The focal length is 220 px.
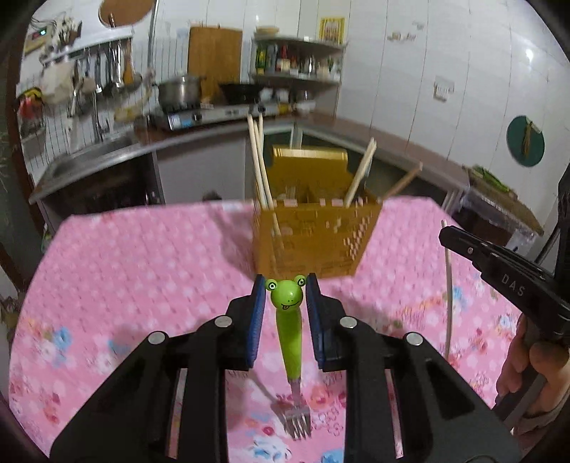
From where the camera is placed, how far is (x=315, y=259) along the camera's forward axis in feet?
0.931

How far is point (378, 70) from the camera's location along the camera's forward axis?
1236 mm

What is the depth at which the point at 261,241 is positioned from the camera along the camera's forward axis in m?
0.247

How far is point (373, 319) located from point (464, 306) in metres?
0.203

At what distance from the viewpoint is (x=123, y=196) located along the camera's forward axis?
1.035 metres

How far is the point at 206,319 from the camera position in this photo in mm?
241

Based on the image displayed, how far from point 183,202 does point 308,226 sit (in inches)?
39.35

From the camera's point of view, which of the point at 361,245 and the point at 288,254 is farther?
the point at 361,245

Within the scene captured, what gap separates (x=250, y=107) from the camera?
1098 millimetres

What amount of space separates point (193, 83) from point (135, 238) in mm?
946

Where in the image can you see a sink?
(89,153)

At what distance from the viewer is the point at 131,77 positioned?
31.29 inches

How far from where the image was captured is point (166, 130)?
3.026 ft

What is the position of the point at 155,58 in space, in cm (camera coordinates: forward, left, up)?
(87.2, 79.9, 103.6)

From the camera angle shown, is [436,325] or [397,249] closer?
[436,325]

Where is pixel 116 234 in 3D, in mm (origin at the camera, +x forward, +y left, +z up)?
(326, 318, -15)

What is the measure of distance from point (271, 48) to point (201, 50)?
56.4cm

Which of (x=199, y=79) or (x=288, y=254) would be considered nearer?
(x=288, y=254)

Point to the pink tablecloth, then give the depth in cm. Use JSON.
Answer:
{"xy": [142, 266], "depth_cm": 28.4}

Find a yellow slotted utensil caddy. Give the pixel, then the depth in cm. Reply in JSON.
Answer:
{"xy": [313, 235], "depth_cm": 25.7}

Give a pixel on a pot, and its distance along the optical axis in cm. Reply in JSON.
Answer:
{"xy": [180, 90], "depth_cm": 85.1}

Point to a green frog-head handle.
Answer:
[289, 321]

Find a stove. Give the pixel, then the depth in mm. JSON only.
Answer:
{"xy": [213, 114], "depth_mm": 957}
